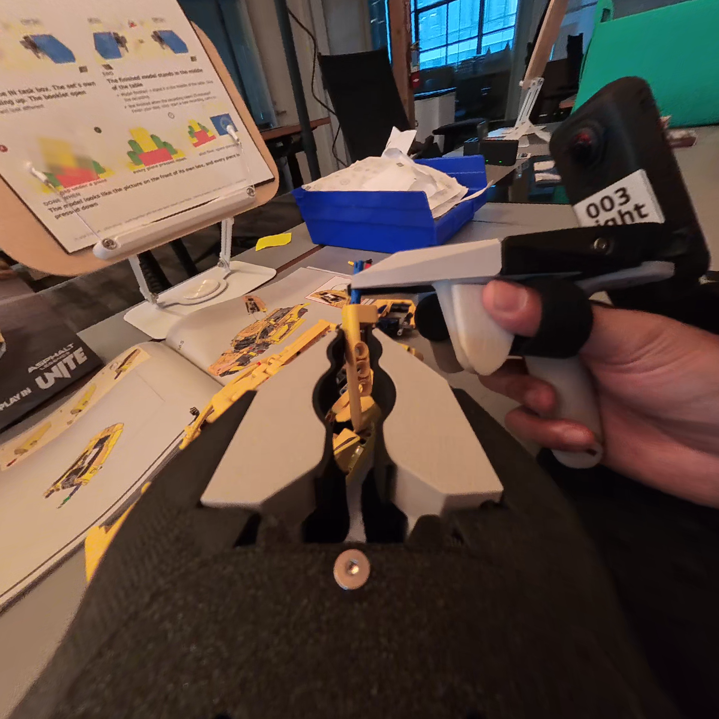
**Depth estimate for the point at (629, 130), please.
a: 7.0 centimeters
b: 4.7 centimeters
c: 14.9 centimeters
d: 10.2 centimeters**
c

**How far apart are the point at (699, 184) and the point at (401, 161) in real space, point to point?
a: 53.3 centimeters
b: 35.6 centimeters**
a

**Which lies at the greater depth: the point at (401, 161) or the point at (308, 540)?
a: the point at (401, 161)
b: the point at (308, 540)**
a

**Measure the straight-line distance from the point at (629, 130) to the point at (399, 41).
a: 237.6 centimeters
b: 464.2 centimeters**
b

**How far apart, point to point, are the point at (9, 417) and the point at (308, 540)?
a: 17.5 centimeters
b: 38.2 centimeters**
b

